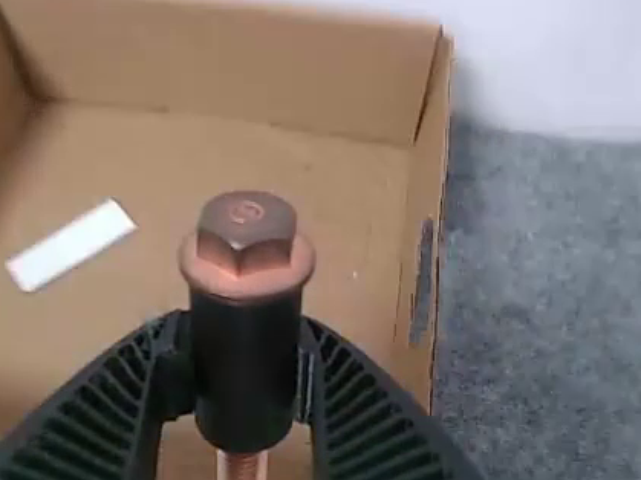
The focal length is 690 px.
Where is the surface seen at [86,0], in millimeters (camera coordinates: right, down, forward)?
(-100, -103, 289)

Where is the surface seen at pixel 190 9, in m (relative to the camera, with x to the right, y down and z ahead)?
(-0.055, -0.097, 0.287)

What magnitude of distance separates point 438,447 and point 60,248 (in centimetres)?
23.2

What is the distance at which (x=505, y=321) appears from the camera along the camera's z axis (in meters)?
0.282

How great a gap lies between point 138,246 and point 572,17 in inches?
8.16

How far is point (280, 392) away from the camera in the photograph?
0.393ft

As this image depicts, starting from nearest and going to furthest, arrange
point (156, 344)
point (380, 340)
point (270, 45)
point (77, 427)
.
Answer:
point (77, 427) → point (156, 344) → point (380, 340) → point (270, 45)

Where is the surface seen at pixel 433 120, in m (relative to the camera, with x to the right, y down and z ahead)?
(0.047, -0.050, 0.288)

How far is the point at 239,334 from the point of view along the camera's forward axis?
10.8cm

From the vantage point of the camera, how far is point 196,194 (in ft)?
1.008

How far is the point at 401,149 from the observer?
0.326m

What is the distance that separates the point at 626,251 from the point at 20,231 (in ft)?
0.855

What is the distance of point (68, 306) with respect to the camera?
0.273 metres

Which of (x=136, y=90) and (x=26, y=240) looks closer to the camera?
(x=26, y=240)

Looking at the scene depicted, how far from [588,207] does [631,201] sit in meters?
0.021

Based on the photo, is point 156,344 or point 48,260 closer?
point 156,344

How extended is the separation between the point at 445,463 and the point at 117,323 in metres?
0.203

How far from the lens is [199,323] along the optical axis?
0.364 ft

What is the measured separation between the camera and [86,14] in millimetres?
294

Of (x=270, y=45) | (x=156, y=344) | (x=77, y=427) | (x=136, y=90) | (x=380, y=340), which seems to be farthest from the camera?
(x=136, y=90)

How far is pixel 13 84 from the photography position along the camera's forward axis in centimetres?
31.7

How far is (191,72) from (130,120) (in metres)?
0.041
